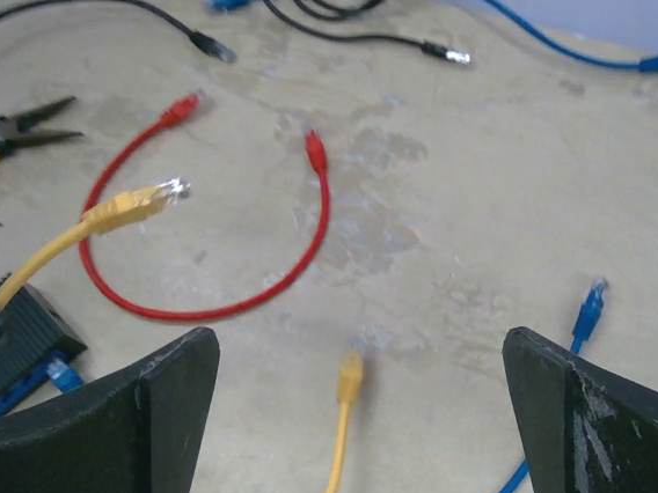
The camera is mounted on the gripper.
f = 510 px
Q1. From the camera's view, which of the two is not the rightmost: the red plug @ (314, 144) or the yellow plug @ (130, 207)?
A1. the yellow plug

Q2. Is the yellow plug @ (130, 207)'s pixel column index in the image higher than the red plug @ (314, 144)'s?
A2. no

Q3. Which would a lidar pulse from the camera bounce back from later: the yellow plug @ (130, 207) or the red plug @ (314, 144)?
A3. the red plug

